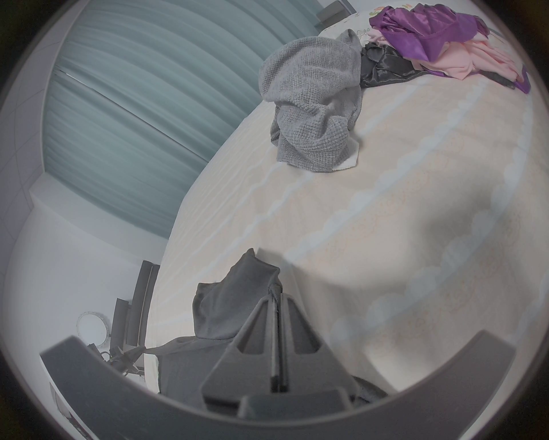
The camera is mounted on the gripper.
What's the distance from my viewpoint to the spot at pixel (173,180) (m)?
around 1.44 m
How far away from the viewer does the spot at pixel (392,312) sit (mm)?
around 67 mm
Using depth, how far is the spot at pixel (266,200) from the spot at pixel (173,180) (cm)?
around 171 cm
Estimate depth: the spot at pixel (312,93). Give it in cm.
around 12 cm
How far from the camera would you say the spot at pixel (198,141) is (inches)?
around 46 in
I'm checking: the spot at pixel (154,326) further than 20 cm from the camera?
yes
